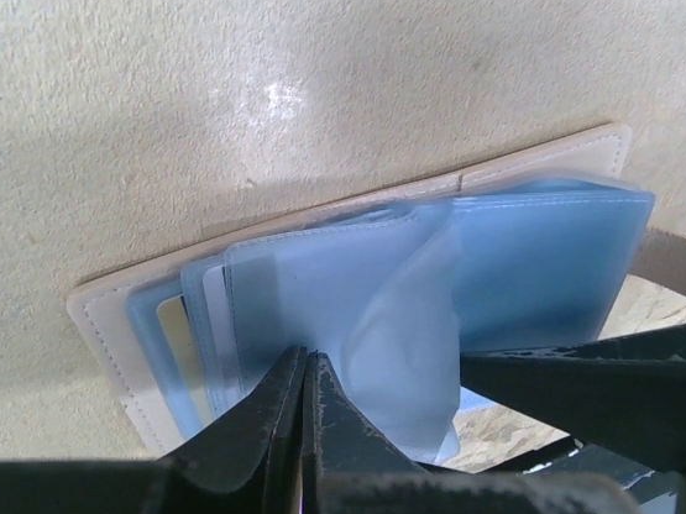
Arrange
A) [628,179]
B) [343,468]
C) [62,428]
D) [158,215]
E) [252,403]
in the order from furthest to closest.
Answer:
[628,179], [62,428], [158,215], [252,403], [343,468]

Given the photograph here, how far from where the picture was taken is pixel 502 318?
0.542 ft

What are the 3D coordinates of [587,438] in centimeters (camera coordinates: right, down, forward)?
(7.7, 5.7, 16.5)

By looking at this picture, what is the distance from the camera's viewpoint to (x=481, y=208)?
0.144 m

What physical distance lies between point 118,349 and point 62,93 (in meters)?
0.066

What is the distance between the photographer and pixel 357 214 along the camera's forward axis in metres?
0.139

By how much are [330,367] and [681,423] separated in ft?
0.321

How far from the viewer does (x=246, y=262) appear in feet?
0.424

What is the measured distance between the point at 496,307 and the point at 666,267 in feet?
0.215

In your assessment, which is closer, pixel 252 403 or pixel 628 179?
pixel 252 403

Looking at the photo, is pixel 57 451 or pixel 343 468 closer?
pixel 343 468

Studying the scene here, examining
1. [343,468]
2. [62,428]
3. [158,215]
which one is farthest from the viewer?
[62,428]

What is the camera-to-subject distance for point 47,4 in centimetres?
9.0

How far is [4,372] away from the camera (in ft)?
0.415

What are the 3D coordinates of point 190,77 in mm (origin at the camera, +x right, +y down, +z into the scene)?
(-30, -36, 106)

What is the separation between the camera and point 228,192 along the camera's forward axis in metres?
0.123

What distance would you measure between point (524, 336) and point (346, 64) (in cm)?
10.5

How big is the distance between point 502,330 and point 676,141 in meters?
0.085

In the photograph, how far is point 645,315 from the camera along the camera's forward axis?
235 millimetres

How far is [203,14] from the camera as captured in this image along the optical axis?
0.100m

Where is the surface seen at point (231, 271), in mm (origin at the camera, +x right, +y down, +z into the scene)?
(-27, 4, 129)

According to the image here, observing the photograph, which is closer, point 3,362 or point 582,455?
point 3,362

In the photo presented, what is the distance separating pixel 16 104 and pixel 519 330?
5.78 inches
